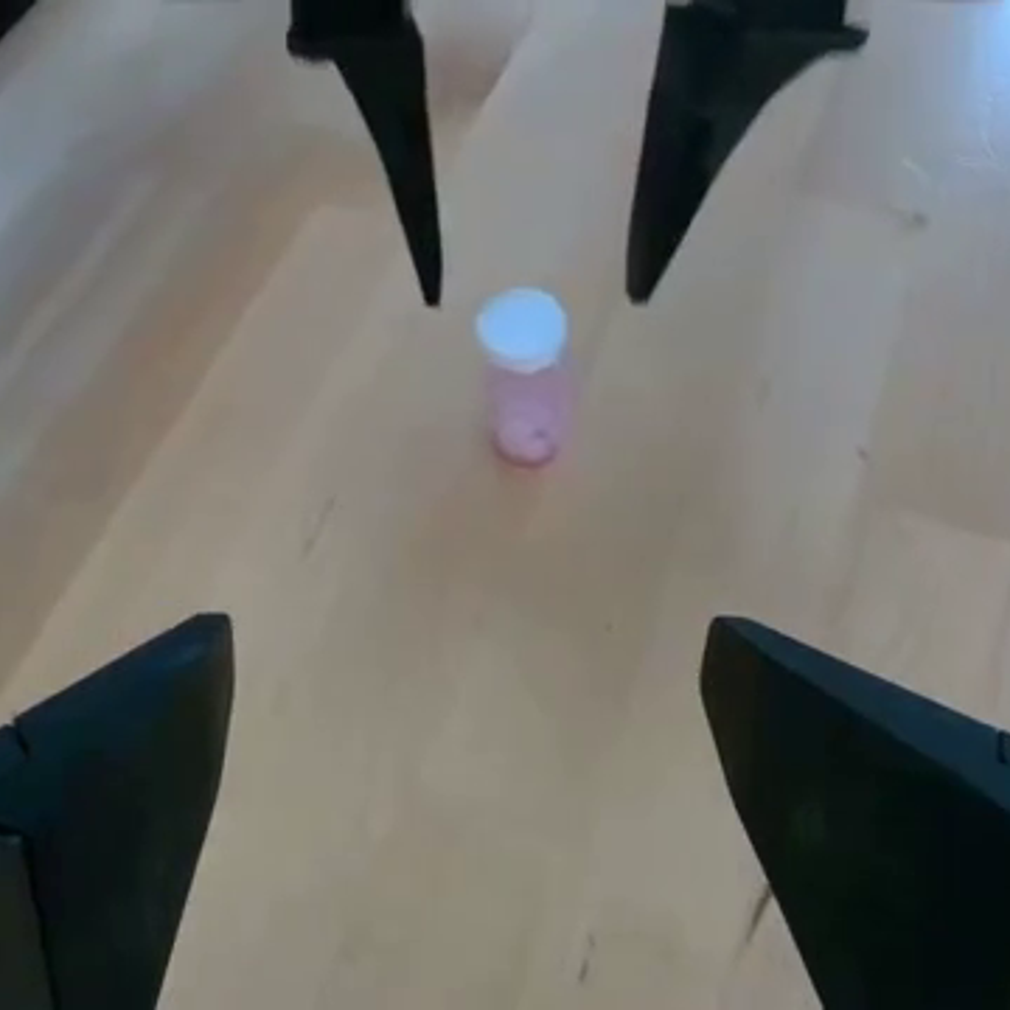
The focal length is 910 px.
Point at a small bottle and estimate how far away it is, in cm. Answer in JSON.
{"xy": [523, 324], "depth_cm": 26.7}
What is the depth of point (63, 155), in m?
0.443
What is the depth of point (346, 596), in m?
0.300
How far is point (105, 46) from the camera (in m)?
0.486
